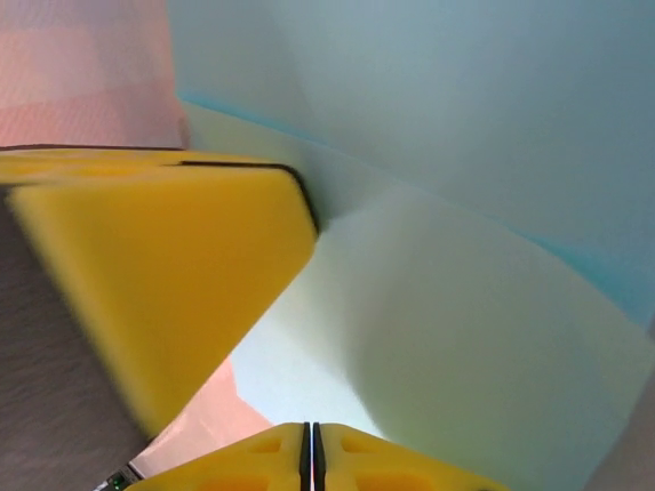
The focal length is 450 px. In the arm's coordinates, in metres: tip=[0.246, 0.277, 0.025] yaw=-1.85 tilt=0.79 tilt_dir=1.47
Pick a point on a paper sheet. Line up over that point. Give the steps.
Paper sheet: pixel (529, 111)
Where the gripper would land: (361, 400)
Gap right in the image ≈ 0.022 m
Gap up in the image ≈ 0.067 m
Image right, in the arm's axes = (cos(yaw), sin(yaw)) = (cos(-1.85), sin(-1.85)) = (-0.276, -0.961)
Image up, in the arm's axes = (-sin(yaw), cos(yaw)) = (0.961, -0.276)
Move = gap right · image right + gap up · image up = 0.022 · (-0.276, -0.961) + 0.067 · (0.961, -0.276) = (0.058, -0.040) m
New position = tip + move = (0.246, 0.277) + (0.058, -0.040) = (0.304, 0.237) m
Length of the move = √(0.058² + (-0.040)²) = 0.070 m
Lined up to begin with (within 0.02 m)? 0.070 ≥ 0.02, so no
